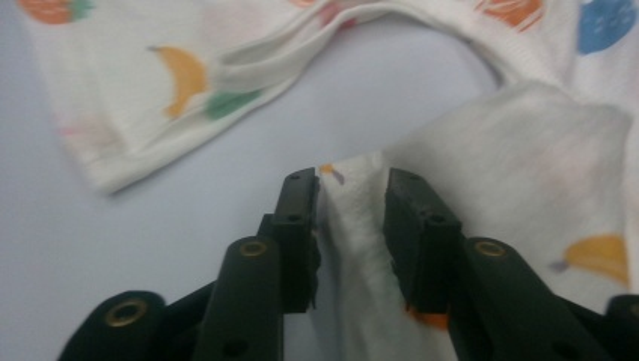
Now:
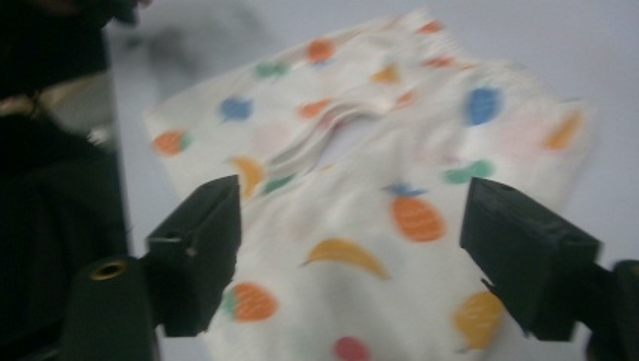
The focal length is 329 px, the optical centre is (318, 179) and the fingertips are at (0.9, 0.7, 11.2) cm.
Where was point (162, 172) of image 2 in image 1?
[30, 47]
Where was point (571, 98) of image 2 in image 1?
out of view
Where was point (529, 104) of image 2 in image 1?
out of view
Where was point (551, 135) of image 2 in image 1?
out of view
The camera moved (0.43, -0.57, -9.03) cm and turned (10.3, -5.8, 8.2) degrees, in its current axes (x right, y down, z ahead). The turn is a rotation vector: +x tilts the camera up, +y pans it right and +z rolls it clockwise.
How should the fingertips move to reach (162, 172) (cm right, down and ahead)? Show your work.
In image 1: (30, 47)
Lens distortion: small
With the camera's turn undone = (30, 47) rotated by (-10.3, 5.8, -8.2) degrees = (84, 153)
Parallax in x = 84 - 162 = -78 px
Pixels from centre = 84 - 318 = -234 px
Depth = (focal length * move right - pixels from centre * move ahead) / parallax = (329 * 0.43 - (-234) * (-9.03)) / (-78) = (141.47 - 2113.02) / (-78) = -1971.55 / (-78) = 25.3 cm
Right of the camera = (x - centre x) * depth / focal length = (162 - 318) * 25.3 / 329 = -12.0 cm
Down from the camera = (y - centre y) * depth / focal length = (172 - 179) * 25.3 / 329 = -0.5 cm
Offset = (right, down, depth) - fingertips = (-12.0, -0.5, 25.3) - (0.9, 0.7, 11.2) = (-12.9, -1.2, 14.1) cm
Would the fingertips close on that exact spot? no
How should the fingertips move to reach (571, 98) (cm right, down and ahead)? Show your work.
In image 1: out of view, so can't triangulate
Depth by eye ~ 23.5 cm
Right of the camera ~ 18.3 cm
Down from the camera ~ -5.9 cm
Offset = (right, down, depth) - fingertips = (18.3, -5.9, 23.5) - (0.9, 0.7, 11.2) = (17.4, -6.6, 12.3) cm
Would the fingertips close on that exact spot? no
